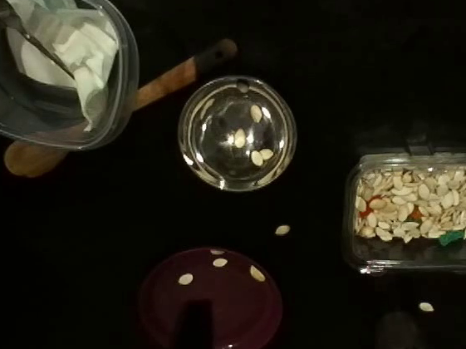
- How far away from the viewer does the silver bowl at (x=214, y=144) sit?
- 64.4 cm
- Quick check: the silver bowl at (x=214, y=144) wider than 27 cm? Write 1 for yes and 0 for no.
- 0
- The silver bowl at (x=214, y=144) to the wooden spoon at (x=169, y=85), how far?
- 7.9 cm
